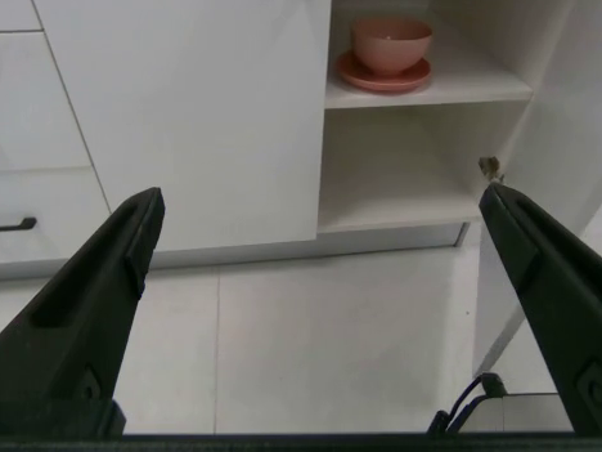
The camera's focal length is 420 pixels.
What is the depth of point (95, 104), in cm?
62.7
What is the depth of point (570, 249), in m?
0.10
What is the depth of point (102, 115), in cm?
63.8
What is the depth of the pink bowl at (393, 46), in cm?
70.4
